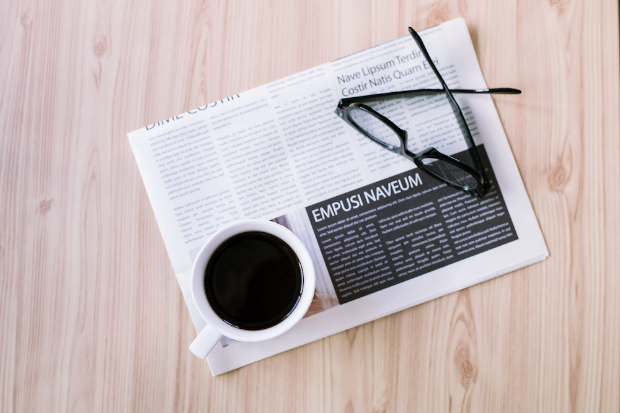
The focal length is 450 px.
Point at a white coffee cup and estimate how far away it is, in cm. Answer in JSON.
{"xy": [218, 322], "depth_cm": 33.5}
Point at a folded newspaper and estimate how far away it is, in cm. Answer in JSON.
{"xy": [345, 189], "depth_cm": 38.8}
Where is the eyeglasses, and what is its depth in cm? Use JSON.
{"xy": [398, 136], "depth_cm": 37.3}
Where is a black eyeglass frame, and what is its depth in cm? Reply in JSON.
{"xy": [428, 151], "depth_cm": 36.8}
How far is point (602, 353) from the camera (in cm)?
38.9
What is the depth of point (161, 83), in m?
0.388
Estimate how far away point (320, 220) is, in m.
0.386
